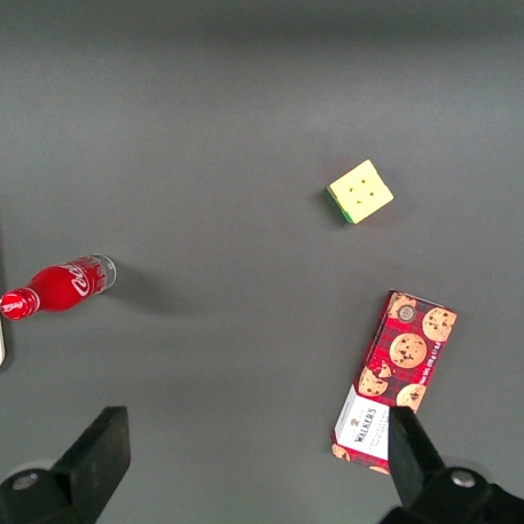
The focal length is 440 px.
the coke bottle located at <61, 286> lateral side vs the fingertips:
left
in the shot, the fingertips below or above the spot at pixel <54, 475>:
above
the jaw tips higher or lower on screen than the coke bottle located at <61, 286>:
lower
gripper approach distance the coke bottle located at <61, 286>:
31.5 centimeters
